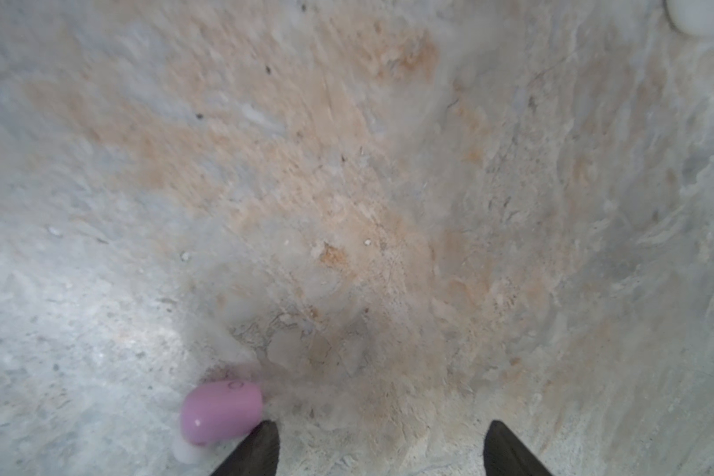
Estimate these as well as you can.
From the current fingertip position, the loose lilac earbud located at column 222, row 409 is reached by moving 4.5 cm left, 1.6 cm up and 0.4 cm back.
